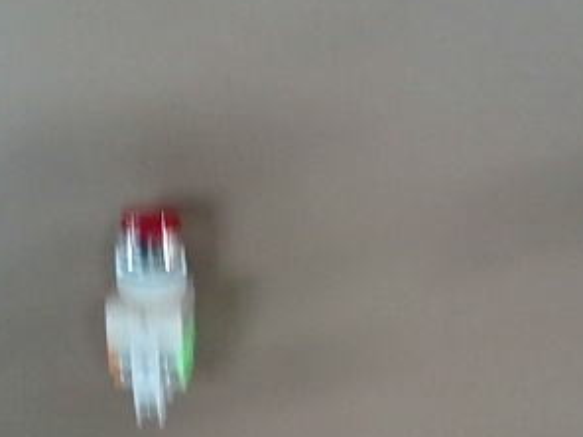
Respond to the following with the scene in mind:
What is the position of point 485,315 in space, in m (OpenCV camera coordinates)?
(0.085, 0.043, 0.331)

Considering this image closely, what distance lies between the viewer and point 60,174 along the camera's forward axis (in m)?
0.316

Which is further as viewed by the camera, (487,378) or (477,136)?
(487,378)

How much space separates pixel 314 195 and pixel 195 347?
0.087 metres

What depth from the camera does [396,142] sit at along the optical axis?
0.310 meters

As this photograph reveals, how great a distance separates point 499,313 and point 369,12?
0.455ft

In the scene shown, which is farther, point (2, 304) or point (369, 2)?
point (2, 304)

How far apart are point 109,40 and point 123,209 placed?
6.8 centimetres

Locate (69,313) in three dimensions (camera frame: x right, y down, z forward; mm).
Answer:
(-97, 42, 334)

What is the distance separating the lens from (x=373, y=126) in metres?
0.309

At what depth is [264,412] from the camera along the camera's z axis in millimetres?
346

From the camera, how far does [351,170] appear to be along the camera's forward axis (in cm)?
31.4

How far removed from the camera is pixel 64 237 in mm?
324

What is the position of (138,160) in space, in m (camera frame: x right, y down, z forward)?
(-0.062, -0.023, 0.314)

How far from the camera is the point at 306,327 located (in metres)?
0.334

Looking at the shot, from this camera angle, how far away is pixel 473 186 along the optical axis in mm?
315

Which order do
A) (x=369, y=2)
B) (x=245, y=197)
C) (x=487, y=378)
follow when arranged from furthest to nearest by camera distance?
1. (x=487, y=378)
2. (x=245, y=197)
3. (x=369, y=2)

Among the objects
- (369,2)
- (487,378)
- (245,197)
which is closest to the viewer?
(369,2)

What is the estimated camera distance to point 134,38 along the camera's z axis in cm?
30.1

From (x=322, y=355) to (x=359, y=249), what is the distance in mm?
52

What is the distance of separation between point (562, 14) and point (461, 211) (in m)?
0.084

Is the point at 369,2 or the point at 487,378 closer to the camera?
the point at 369,2

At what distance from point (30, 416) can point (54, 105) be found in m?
0.145
